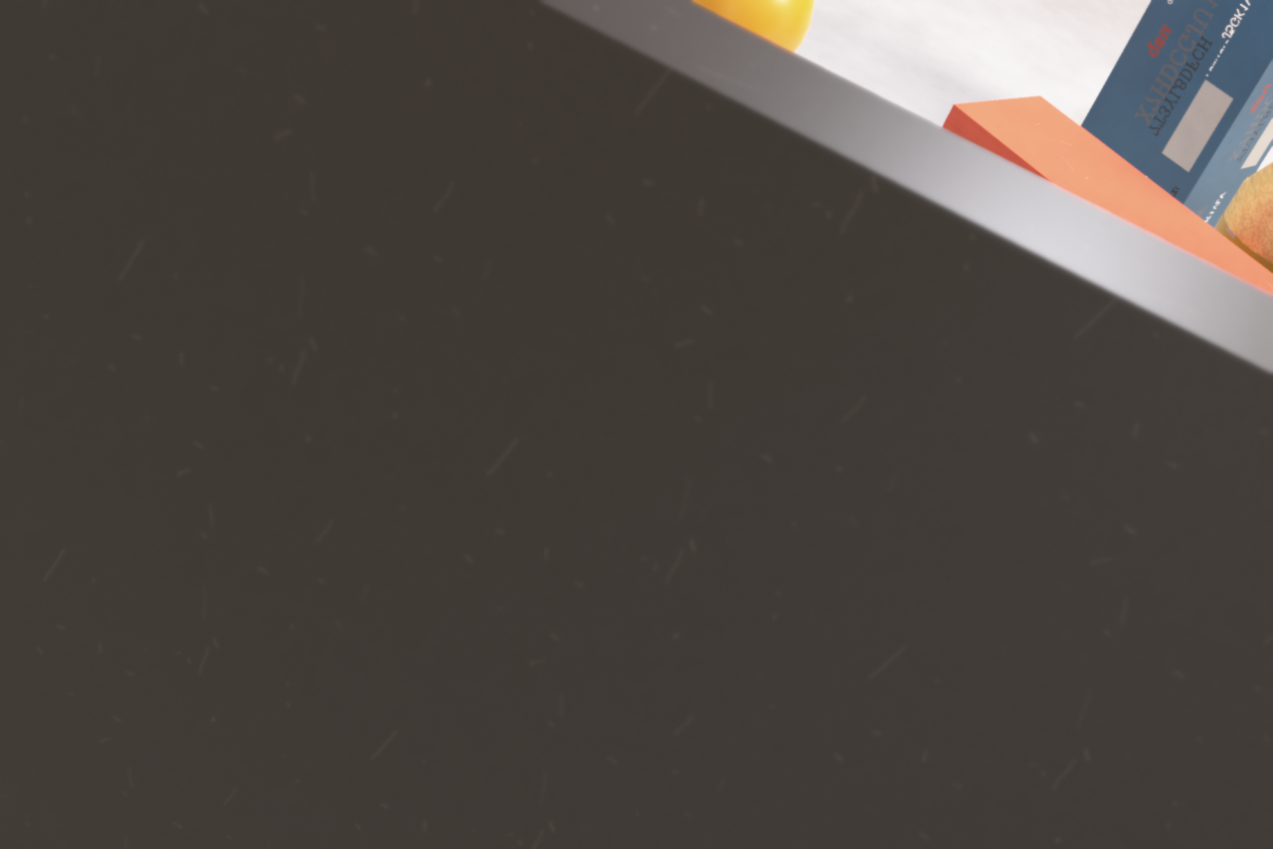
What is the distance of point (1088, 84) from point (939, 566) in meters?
0.902

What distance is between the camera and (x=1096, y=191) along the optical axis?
2.388 feet

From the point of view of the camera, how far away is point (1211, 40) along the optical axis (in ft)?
2.942

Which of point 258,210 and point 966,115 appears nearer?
point 258,210

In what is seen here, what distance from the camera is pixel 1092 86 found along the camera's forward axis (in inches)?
42.60

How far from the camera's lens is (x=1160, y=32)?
0.913 meters

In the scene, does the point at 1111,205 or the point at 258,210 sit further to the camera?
the point at 1111,205

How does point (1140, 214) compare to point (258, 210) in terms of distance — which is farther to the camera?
point (1140, 214)

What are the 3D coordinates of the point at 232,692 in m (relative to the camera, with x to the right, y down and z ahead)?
(-0.059, 0.039, 0.281)

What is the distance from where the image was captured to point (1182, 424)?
0.703ft

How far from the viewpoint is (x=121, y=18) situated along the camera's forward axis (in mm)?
234

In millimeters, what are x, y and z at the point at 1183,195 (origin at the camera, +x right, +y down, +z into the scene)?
(261, -109, 922)

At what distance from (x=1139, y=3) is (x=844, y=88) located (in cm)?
107.2

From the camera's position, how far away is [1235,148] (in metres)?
0.923

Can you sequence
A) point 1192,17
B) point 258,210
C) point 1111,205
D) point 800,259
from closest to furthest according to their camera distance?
point 800,259
point 258,210
point 1111,205
point 1192,17

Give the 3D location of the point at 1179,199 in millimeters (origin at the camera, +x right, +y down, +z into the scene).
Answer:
(259, -108, 925)

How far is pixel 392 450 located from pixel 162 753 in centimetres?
7.3

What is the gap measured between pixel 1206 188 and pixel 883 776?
741mm

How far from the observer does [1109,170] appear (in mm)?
749

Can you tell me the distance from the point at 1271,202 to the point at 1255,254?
0.021 meters

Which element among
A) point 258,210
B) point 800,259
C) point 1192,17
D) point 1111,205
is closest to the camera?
point 800,259

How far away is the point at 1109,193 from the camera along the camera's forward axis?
0.731 metres

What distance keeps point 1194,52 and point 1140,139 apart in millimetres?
50
